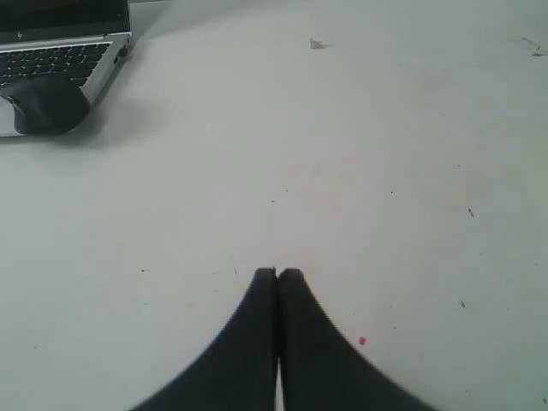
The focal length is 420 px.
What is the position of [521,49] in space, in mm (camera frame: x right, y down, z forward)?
(265, -146, 454)

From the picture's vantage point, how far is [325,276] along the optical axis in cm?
27.2

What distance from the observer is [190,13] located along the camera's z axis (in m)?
0.631

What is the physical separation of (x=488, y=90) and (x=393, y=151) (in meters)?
0.131

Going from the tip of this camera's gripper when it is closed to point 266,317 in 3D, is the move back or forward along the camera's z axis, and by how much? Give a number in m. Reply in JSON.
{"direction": "back", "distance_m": 0.031}

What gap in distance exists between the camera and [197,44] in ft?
1.793

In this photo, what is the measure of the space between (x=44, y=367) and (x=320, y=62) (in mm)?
385

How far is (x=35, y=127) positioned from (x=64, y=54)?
16.7 centimetres

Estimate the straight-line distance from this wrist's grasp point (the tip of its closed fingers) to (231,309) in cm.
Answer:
15.0

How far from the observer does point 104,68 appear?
0.477 m

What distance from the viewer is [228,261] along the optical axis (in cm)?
28.8

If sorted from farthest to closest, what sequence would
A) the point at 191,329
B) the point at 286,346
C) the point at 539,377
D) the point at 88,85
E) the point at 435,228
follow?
the point at 88,85 > the point at 435,228 > the point at 191,329 > the point at 539,377 > the point at 286,346

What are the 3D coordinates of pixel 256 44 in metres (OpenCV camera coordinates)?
(-0.020, -0.178, 0.531)

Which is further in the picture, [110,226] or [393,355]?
[110,226]

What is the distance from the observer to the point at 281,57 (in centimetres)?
49.8

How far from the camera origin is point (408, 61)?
46.1cm

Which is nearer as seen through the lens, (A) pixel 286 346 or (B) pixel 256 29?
(A) pixel 286 346

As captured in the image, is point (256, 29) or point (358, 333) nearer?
point (358, 333)

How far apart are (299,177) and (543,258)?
0.173m

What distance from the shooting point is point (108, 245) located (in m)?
0.310

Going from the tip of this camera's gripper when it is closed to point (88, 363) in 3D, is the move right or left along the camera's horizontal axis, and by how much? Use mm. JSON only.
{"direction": "left", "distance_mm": 108}

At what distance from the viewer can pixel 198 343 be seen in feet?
0.810

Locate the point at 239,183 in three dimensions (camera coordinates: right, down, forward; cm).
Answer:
(-2.7, -0.2, 34.4)

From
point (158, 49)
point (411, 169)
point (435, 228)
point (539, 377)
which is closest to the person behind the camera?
point (539, 377)

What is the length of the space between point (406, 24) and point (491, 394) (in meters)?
0.443

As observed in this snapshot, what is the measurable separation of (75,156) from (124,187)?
77 millimetres

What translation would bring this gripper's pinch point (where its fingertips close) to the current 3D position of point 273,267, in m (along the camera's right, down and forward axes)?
(-0.001, 0.022, 0.161)
